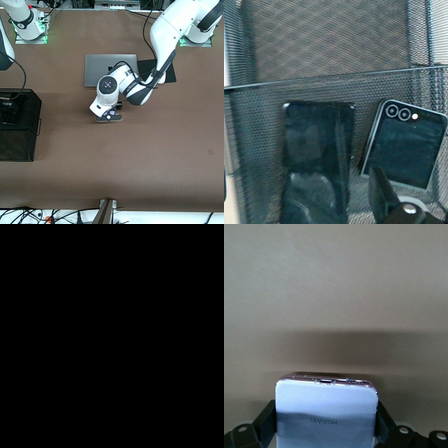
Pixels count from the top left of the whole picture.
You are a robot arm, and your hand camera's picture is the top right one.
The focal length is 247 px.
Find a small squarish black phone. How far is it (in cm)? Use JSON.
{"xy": [407, 143], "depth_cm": 24.1}
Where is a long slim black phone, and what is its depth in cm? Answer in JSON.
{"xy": [317, 153], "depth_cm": 24.4}
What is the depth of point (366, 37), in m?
0.370
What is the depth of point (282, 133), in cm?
24.5
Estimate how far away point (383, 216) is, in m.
0.115
